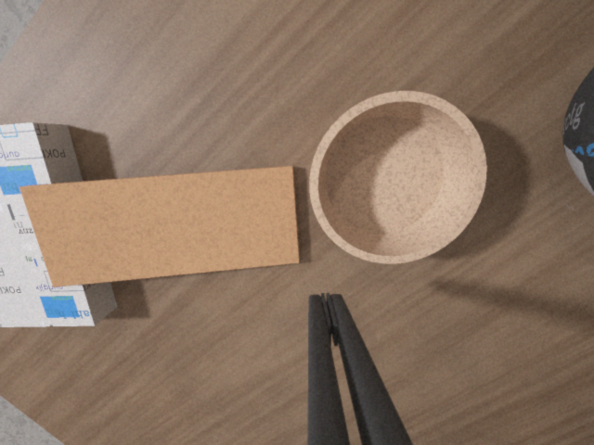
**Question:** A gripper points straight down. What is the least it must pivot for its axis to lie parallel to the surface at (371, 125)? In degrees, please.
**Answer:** 89

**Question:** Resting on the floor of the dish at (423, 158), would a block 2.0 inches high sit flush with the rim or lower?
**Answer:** No.

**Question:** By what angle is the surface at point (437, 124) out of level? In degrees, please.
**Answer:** 79

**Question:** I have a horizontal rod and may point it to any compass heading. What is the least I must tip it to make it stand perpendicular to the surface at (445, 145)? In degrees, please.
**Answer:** 16

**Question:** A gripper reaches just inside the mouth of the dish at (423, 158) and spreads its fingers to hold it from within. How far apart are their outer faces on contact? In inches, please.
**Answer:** 2.8

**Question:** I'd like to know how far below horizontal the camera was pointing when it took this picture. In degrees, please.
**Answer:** 73

